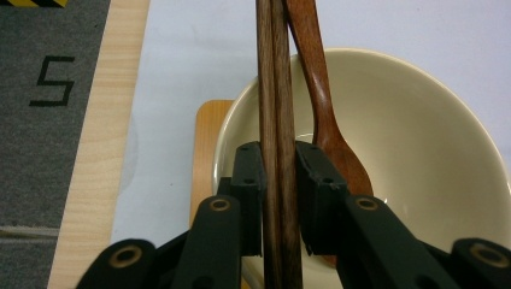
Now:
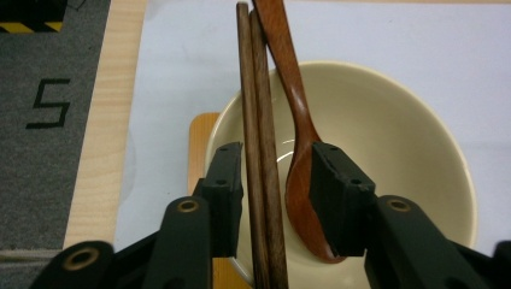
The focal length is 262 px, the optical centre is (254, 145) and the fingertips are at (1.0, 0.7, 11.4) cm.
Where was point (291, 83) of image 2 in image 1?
[314, 72]
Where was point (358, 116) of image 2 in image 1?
[383, 111]
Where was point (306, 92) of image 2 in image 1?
[330, 82]
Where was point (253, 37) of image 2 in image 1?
[274, 18]
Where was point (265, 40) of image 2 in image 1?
[288, 21]
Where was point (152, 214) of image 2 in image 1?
[153, 206]
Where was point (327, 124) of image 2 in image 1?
[348, 118]
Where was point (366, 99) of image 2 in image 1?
[394, 93]
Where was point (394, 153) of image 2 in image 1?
[421, 154]
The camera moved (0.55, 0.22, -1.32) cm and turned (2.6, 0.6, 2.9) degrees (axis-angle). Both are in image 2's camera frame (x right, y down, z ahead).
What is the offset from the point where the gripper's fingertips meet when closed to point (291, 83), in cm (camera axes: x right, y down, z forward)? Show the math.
In image 1: (314, 72)
Lens distortion: small
Without the rotation = (314, 72) rotated by (-2.6, -0.6, -2.9) degrees = (307, 82)
Shift in x = 307 - 291 = 16 px
Pixels from centre = 307 - 254 = 53 px
Depth = (focal length × move right - pixels from centre × move ahead) / shift = (262 × 0.55 - 53 × (-1.32)) / 16 = (144.1 - (-69.96)) / 16 = 214.06 / 16 = 13.4 cm
Right of the camera = (x - centre x) × depth / focal length = (291 - 254) × 13.4 / 262 = 1.9 cm
Down from the camera = (y - centre y) × depth / focal length = (83 - 145) × 13.4 / 262 = -3.2 cm
Offset = (right, down, depth) - fingertips = (1.9, -3.2, 13.4) - (1.0, 0.7, 11.4) = (0.9, -3.9, 2.0) cm
Would closing now pinch that exact spot? no
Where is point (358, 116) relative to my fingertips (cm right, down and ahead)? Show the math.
In image 1: (383, 111)
Lens distortion: small
Without the rotation = (383, 111) rotated by (-2.6, -0.6, -2.9) degrees = (377, 117)
Shift in x = 377 - 358 = 19 px
Pixels from centre = 377 - 254 = 123 px
Depth = (focal length × move right - pixels from centre × move ahead) / shift = (262 × 0.55 - 123 × (-1.32)) / 19 = (144.1 - (-162.36)) / 19 = 306.46 / 19 = 16.1 cm
Right of the camera = (x - centre x) × depth / focal length = (358 - 254) × 16.1 / 262 = 6.4 cm
Down from the camera = (y - centre y) × depth / focal length = (116 - 145) × 16.1 / 262 = -1.8 cm
Offset = (right, down, depth) - fingertips = (6.4, -1.8, 16.1) - (1.0, 0.7, 11.4) = (5.4, -2.5, 4.7) cm
Would closing now pinch that exact spot? no
